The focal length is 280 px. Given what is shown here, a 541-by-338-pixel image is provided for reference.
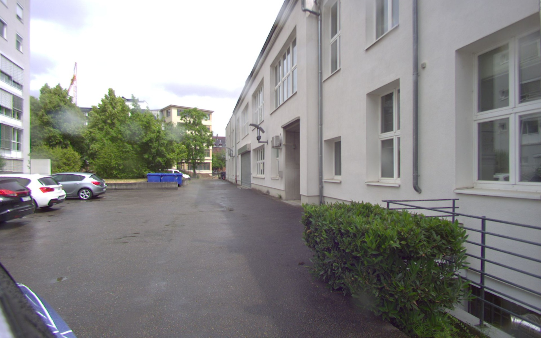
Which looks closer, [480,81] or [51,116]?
[480,81]

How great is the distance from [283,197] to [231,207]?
2917mm

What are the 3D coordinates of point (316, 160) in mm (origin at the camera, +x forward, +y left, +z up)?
(10612, -1880, 275)

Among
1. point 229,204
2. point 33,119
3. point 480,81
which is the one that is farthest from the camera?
point 33,119

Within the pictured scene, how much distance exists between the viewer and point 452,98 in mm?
5032

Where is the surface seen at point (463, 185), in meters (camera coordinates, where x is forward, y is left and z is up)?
(4.94, -3.47, -0.30)

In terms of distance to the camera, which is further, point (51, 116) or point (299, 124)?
point (51, 116)

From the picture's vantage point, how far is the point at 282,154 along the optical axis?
13874 millimetres

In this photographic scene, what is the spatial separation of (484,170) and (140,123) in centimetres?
3077

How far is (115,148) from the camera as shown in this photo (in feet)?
94.1

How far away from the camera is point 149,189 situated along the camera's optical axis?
2126 centimetres

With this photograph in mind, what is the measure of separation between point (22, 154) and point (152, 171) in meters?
13.0

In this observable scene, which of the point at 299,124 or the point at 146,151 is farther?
the point at 146,151

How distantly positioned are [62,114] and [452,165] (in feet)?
152

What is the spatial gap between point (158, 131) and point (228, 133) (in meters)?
14.0

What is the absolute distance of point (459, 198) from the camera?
4769 millimetres

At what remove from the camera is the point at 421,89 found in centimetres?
575

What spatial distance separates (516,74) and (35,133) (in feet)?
154

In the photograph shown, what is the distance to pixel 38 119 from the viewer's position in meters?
38.2

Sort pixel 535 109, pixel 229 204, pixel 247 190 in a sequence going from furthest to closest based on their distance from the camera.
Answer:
1. pixel 247 190
2. pixel 229 204
3. pixel 535 109

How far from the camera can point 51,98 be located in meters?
40.5

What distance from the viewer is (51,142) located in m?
37.4

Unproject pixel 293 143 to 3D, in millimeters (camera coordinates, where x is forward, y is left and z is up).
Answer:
(13535, -1316, 1129)
